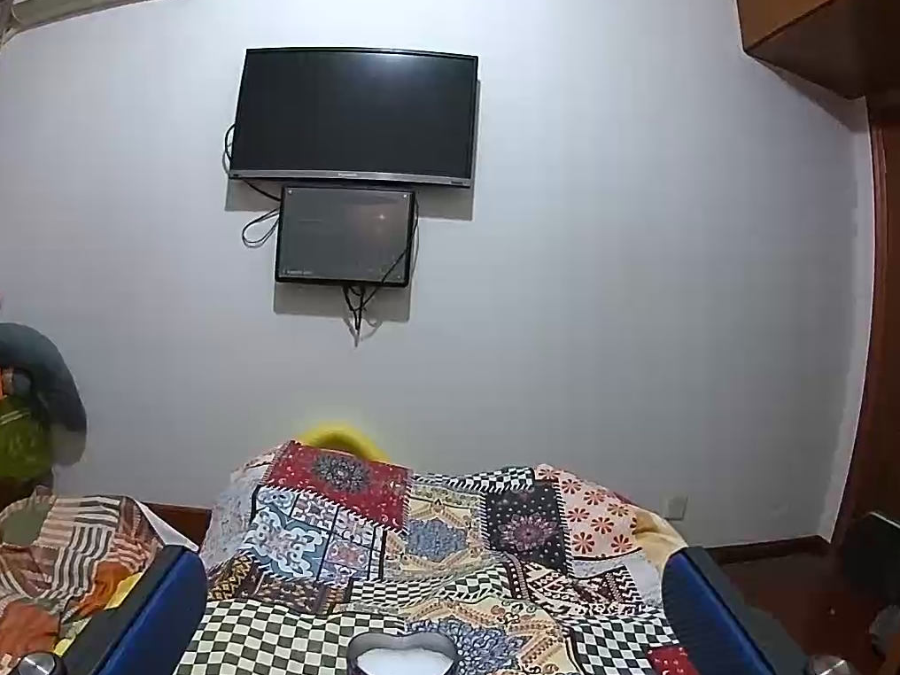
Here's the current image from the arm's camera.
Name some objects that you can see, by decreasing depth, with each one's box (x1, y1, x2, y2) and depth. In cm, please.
small black monitor: [275, 186, 414, 287], 151.9 cm
black flat-screen television: [230, 48, 478, 187], 146.0 cm

